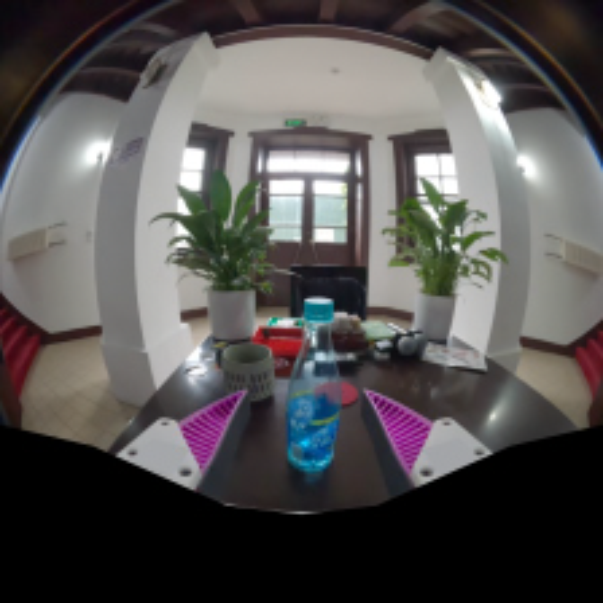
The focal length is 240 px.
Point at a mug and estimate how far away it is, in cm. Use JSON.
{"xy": [249, 367], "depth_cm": 39.1}
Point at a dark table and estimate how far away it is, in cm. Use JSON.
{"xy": [270, 464], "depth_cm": 26.6}
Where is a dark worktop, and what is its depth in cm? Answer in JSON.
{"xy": [458, 405], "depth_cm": 36.6}
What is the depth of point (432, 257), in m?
0.748
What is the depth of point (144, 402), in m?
1.178
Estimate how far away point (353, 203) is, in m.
3.630
